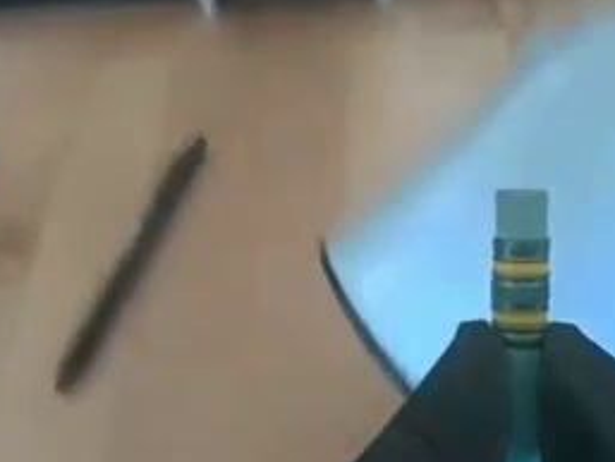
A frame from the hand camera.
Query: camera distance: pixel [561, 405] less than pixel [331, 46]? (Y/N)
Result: Y
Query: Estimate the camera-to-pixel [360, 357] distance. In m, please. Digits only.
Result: 0.304
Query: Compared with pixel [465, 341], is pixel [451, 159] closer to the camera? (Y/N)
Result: N
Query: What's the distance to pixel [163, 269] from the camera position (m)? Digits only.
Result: 0.351
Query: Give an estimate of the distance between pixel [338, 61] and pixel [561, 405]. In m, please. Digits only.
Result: 0.380
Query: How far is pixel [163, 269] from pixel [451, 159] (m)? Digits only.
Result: 0.191
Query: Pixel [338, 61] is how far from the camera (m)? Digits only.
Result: 0.441
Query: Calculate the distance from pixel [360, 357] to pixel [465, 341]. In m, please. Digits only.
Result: 0.208
